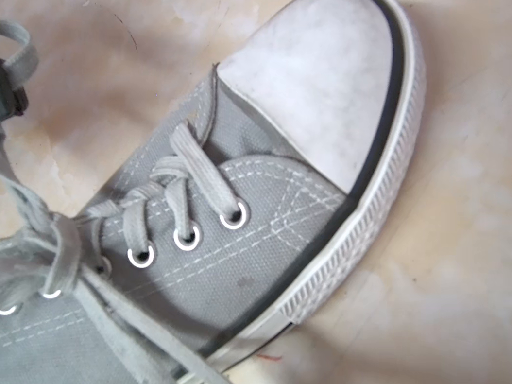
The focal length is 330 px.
Input: Copying the photo's arrangement of the white toe cap at (312, 67) and the shoe onto a shelf, which side would the shoe occupy, left or right?
Output: left
Input: An instruction says 'move ___ from the white toe cap at (312, 67) to reach the shoe' in the camera's view. Which word would make it wrong, left or right?
Output: right
